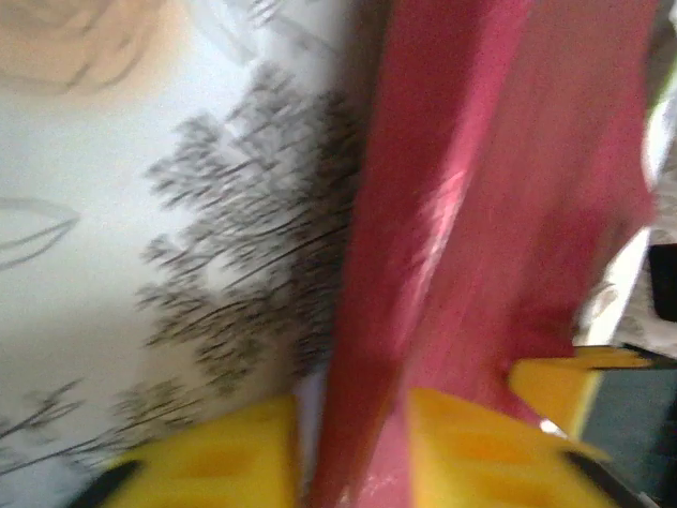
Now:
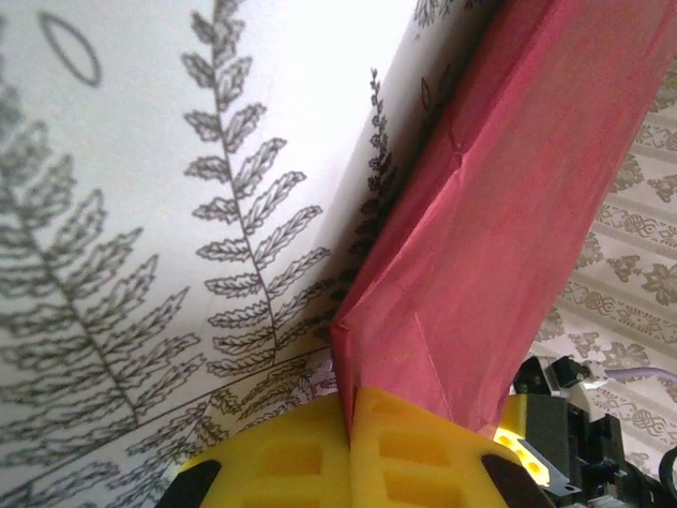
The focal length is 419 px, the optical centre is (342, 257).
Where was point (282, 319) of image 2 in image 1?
moved
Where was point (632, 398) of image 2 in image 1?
out of view
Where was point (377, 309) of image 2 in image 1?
moved
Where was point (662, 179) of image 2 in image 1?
out of view
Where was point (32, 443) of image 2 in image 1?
out of view
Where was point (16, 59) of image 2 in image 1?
out of view
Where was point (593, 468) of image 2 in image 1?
out of view
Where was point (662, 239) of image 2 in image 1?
out of view
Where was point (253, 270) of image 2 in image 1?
moved
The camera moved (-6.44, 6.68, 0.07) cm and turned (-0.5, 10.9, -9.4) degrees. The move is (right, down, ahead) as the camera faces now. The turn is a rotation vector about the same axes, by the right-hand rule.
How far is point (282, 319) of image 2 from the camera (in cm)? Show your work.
Match in image 1: it moved, so can't triangulate
Depth by eye ≈ 6.9 cm
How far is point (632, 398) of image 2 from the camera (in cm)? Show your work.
Match in image 1: out of view, so can't triangulate
Depth by eye ≈ 66.2 cm
